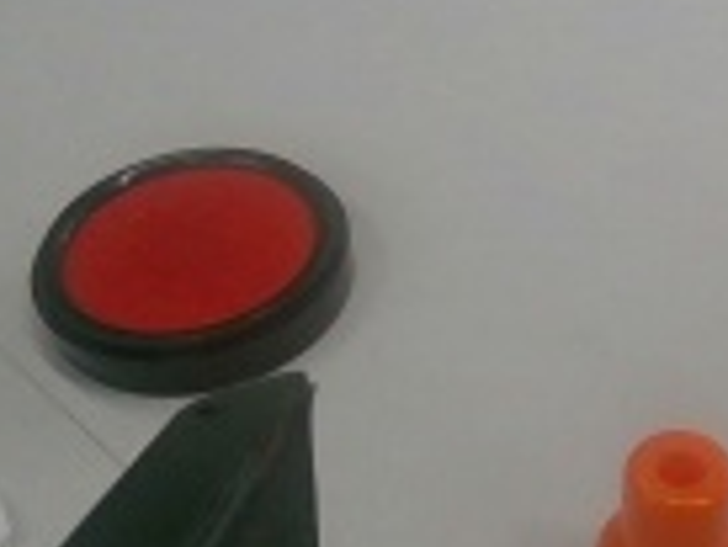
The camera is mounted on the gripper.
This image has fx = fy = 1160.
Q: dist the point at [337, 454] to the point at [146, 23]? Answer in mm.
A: 181 millimeters.
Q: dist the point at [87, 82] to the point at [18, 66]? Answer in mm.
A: 24 millimeters.
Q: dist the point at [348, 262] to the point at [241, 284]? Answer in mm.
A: 23 millimeters.
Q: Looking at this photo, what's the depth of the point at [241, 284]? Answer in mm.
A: 256 millimeters.
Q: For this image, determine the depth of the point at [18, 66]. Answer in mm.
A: 355 millimeters.
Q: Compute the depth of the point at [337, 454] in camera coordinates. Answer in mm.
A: 233 millimeters.
